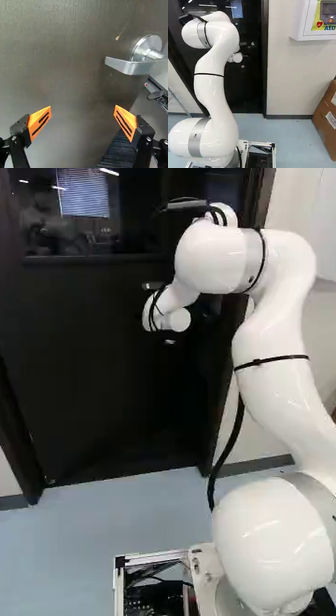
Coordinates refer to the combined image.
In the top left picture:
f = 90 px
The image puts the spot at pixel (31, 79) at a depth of 160 millimeters.
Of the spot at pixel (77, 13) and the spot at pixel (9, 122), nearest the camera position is the spot at pixel (77, 13).
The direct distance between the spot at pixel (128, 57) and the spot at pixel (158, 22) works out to 91 millimeters.
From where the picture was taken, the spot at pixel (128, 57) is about 210 millimeters away.
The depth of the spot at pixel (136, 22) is 175 millimeters.
